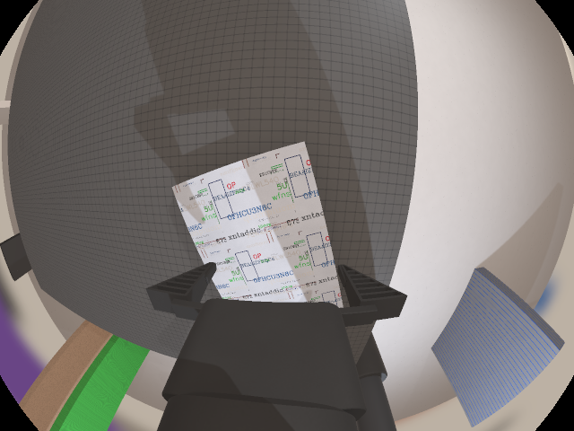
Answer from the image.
<question>State the gripper-frame displacement from the fingertips to the spot at pixel (282, 4). (in centimeters) Digits only. Count right and down and forward as positive.</question>
<answer>[+0.5, -25.8, +4.0]</answer>
<question>What horizontal-and-vertical displacement aligns the gripper with the book, in centimeters? Digits only. Use signs: + is right and down.</question>
<answer>[-1.2, -2.7]</answer>
<question>What's the horizontal offset of the spot at pixel (108, 161) from the tool tip in this view, in centimeters? Digits only. Use signs: + is right.</question>
<answer>-21.3</answer>
<question>Compute the depth of the spot at pixel (108, 161) in camera coordinates. (in centimeters) Digits only.</question>
<answer>17.8</answer>
<question>How far into the scene is the book, counting from the camera, in centimeters? Digits only.</question>
<answer>18.2</answer>
<question>Estimate how far from the lens the spot at pixel (364, 334) is. (in centimeters) Digits only.</question>
<answer>25.0</answer>
<question>Gripper needs to face the spot at pixel (364, 334). What's the shift across and up/down, in centimeters? Digits only. Count right and down as positive.</question>
<answer>[+12.2, +14.8]</answer>
